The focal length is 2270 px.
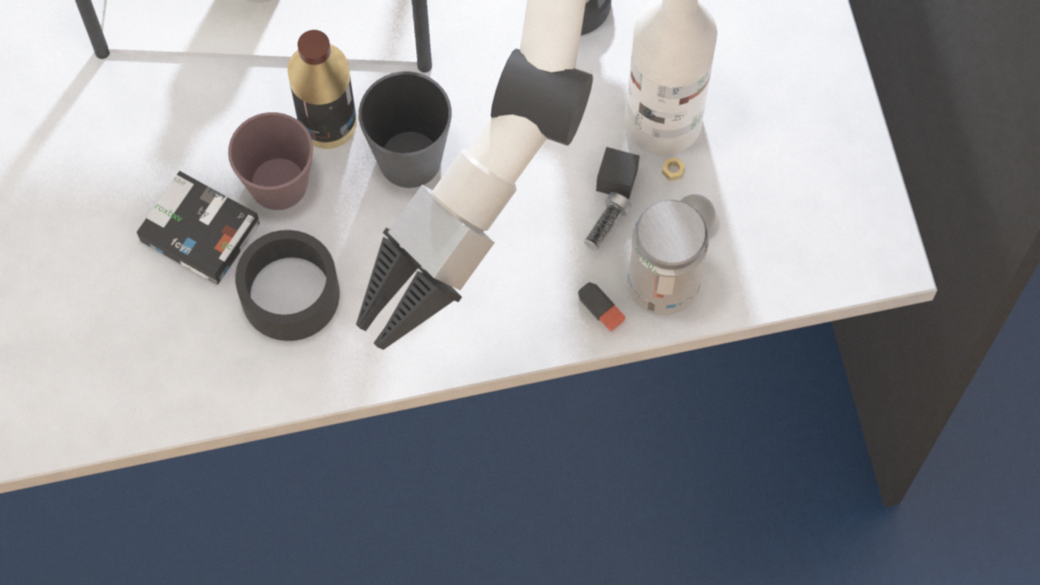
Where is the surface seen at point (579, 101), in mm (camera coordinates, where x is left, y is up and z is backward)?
(-47, 151, -1791)

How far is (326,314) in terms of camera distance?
2.132 meters

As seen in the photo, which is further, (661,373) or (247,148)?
(661,373)

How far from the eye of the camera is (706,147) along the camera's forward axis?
2.220 meters

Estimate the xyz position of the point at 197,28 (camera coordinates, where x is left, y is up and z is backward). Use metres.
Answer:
(0.320, 0.262, -2.256)

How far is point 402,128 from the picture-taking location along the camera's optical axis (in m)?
2.215

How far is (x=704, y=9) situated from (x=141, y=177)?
578 millimetres

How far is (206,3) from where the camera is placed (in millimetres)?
2267

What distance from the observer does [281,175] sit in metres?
2.204

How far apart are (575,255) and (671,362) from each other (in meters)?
0.816

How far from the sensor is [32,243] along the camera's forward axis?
2.183 m

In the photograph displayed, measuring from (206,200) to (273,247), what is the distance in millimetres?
85

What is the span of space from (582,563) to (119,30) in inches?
38.87

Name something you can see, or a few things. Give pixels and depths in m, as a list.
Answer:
- cup (272, 159): 2.210 m
- cube (617, 172): 2.174 m

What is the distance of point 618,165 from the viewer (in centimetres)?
217.6

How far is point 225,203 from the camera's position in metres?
2.170

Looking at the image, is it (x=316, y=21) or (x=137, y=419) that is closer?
(x=137, y=419)

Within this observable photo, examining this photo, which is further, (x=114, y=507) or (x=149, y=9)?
(x=114, y=507)
